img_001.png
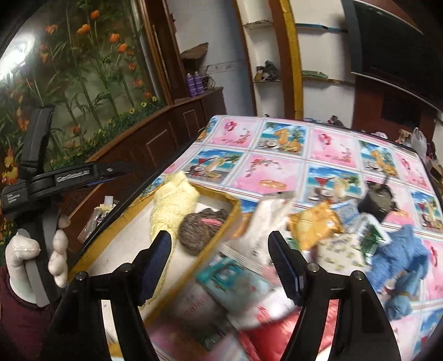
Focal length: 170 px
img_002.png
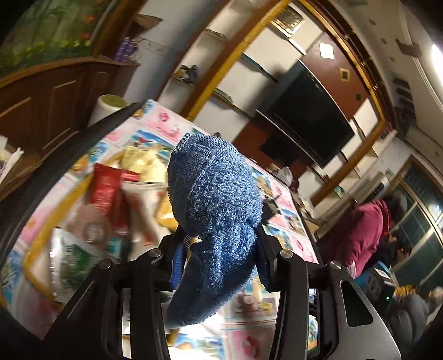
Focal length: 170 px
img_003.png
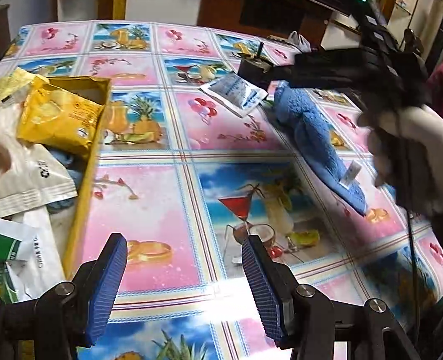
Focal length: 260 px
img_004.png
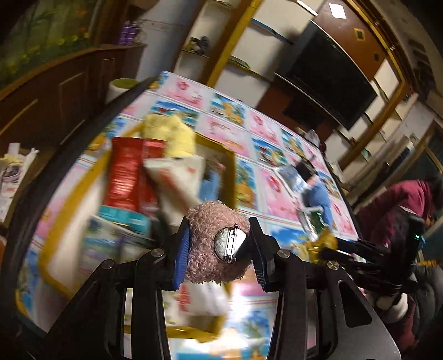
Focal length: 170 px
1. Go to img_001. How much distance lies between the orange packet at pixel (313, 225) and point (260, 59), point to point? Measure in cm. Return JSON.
{"estimate_cm": 147.3}
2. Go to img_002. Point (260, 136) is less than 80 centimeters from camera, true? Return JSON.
{"estimate": false}
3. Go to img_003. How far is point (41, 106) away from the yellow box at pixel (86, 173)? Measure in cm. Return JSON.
{"estimate_cm": 7.8}
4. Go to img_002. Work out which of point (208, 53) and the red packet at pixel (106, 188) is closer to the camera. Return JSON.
{"estimate": "red packet at pixel (106, 188)"}
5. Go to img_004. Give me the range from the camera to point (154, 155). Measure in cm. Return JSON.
{"estimate_cm": 21.4}
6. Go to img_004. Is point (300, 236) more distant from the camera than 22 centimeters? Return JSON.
{"estimate": true}
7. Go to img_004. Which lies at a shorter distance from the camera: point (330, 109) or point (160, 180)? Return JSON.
{"estimate": "point (160, 180)"}
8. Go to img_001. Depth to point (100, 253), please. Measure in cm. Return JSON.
{"estimate_cm": 24.8}
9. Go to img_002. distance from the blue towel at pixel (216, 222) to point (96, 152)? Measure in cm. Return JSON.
{"estimate_cm": 34.4}
